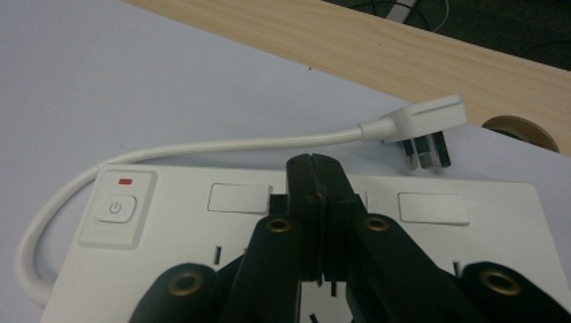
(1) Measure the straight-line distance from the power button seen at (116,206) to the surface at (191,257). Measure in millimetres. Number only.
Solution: 46
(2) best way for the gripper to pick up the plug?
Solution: Grip it by the plastic body rather than the metal pins or the cord.
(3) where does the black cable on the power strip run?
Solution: The power strip's cable is white, not black, and it loops from the left side round behind the strip to the plug.
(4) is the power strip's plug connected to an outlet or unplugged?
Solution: unplugged
